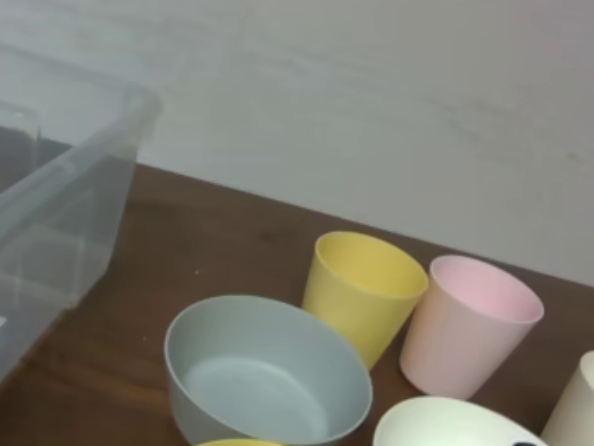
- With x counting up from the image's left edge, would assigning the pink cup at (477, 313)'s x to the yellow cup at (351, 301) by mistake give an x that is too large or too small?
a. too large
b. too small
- a
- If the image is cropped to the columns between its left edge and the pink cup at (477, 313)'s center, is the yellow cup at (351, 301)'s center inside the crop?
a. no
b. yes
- b
